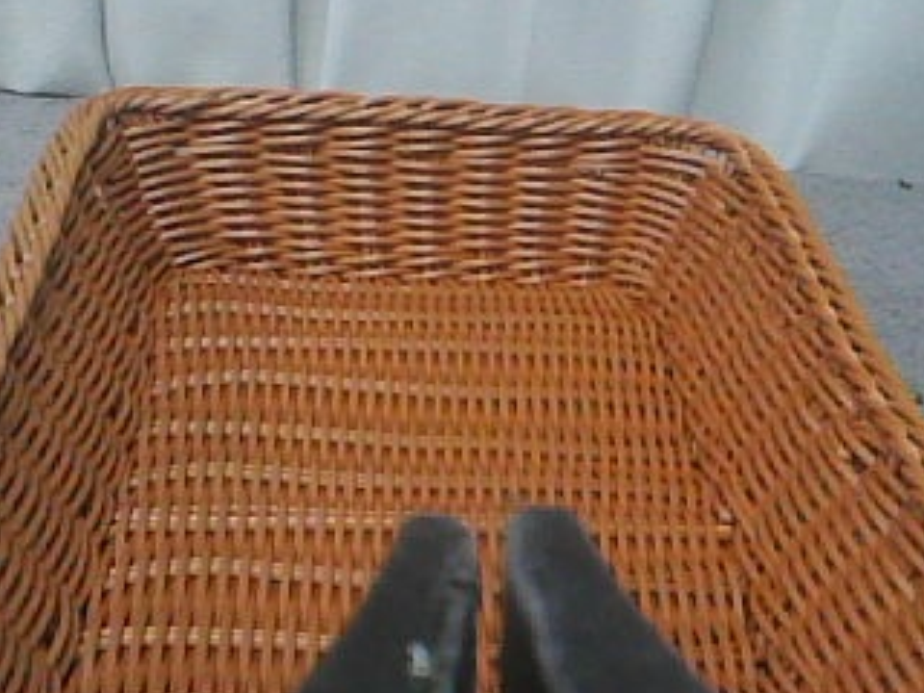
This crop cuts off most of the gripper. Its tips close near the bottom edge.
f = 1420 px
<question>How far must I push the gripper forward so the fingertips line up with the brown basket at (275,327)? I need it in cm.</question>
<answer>About 33.5 cm</answer>
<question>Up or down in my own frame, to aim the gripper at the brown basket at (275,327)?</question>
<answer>Down</answer>
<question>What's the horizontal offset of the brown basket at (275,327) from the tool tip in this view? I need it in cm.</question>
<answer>Left 6.4 cm</answer>
